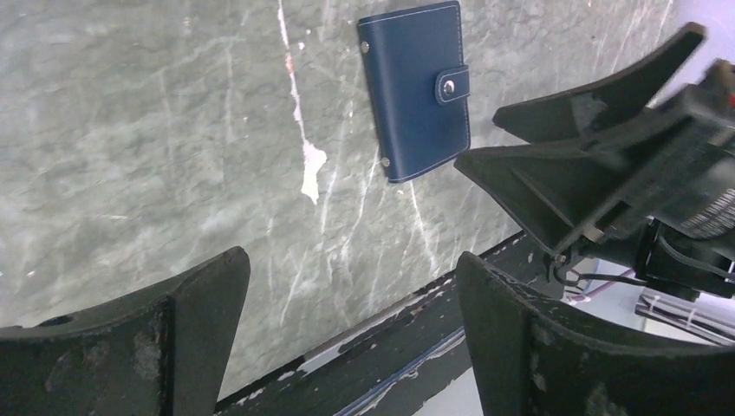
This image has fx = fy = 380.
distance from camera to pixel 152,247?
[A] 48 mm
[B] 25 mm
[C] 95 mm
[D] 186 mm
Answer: [D] 186 mm
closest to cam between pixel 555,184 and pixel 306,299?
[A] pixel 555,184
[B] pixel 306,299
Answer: [A] pixel 555,184
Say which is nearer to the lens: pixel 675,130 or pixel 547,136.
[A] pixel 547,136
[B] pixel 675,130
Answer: [B] pixel 675,130
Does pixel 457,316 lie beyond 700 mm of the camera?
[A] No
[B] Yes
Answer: [A] No
